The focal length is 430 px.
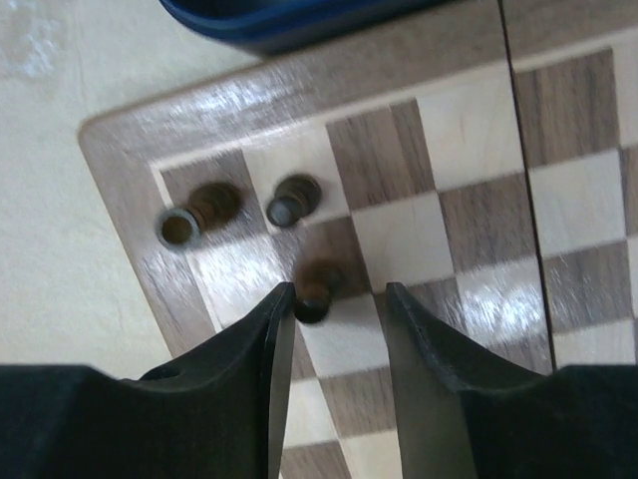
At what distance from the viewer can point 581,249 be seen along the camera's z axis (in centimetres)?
14.1

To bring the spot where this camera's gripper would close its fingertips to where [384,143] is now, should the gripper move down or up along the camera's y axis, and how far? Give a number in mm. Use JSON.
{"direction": "up", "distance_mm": 49}

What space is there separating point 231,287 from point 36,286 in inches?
4.07

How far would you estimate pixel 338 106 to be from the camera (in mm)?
137

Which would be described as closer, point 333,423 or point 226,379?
point 226,379

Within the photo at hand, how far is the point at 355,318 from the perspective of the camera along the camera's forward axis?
16.0 cm

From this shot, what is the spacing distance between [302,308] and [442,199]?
0.06 m

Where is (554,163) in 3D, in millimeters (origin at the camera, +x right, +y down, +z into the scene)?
(76, -24, 134)

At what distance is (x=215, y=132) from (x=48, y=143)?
0.08 m

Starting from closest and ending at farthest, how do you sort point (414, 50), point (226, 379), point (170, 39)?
point (226, 379) < point (414, 50) < point (170, 39)

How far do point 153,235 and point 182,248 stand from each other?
0.130 feet

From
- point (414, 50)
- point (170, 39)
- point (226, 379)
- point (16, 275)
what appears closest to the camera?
point (226, 379)

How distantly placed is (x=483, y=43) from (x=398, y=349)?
93mm

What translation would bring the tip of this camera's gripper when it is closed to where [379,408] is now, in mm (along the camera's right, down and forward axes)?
(17, 50, 21)

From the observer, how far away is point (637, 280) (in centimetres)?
14.2

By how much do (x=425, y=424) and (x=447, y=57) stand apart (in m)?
0.10

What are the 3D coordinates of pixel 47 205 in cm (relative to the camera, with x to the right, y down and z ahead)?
(-11.4, -1.4, 18.8)

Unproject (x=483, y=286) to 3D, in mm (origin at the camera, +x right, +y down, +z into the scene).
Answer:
(58, 17, 149)

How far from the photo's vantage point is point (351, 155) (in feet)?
0.46

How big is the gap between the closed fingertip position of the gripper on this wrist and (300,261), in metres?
0.02

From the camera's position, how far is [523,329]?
0.15 metres

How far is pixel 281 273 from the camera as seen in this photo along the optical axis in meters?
0.16

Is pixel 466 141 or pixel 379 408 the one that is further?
pixel 379 408

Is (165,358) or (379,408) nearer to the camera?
(379,408)

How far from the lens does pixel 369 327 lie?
6.29 inches

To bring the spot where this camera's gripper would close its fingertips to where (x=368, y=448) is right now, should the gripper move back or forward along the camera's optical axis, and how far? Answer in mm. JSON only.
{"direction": "forward", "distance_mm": 28}

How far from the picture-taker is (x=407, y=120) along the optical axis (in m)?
0.14
